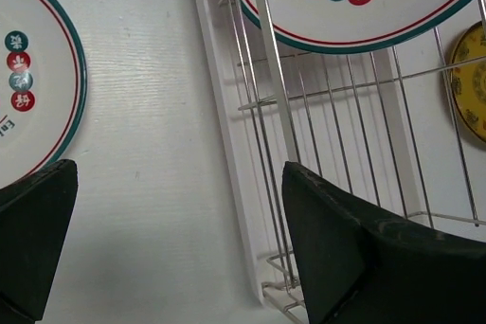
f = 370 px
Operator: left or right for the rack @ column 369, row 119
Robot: right
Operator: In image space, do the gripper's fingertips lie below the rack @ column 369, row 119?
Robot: yes
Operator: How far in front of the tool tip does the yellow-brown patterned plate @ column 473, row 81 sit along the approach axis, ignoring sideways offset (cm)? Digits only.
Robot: 23.0
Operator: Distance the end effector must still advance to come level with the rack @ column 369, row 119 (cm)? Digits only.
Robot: 17.3
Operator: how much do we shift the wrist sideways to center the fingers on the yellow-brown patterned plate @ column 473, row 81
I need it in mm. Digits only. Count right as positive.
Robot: +328
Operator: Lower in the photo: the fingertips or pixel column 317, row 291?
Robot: pixel column 317, row 291
